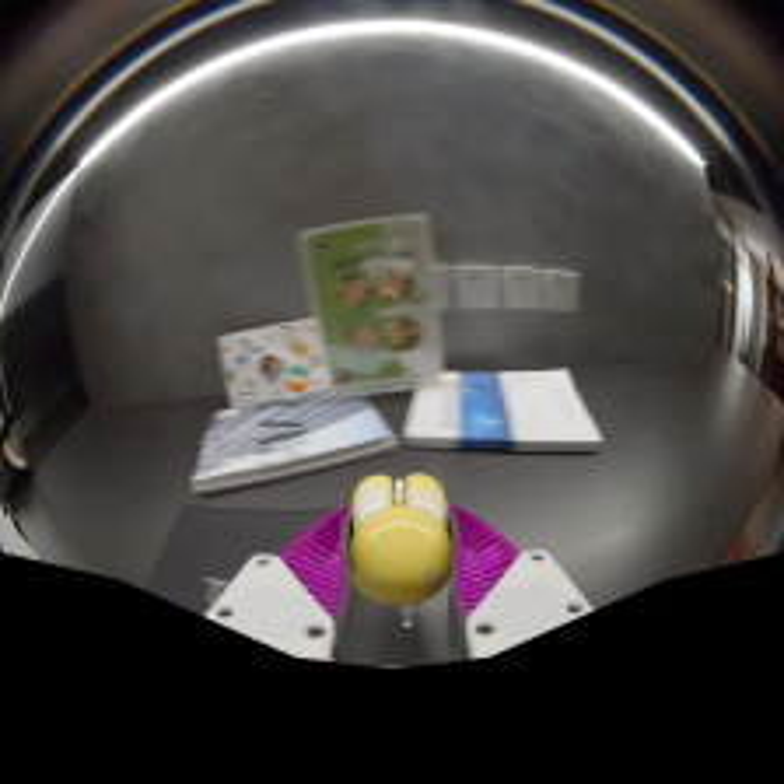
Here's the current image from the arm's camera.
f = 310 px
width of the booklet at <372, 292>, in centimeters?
Approximately 19.9 centimeters.
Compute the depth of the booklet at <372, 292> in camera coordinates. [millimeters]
Approximately 497 millimeters.
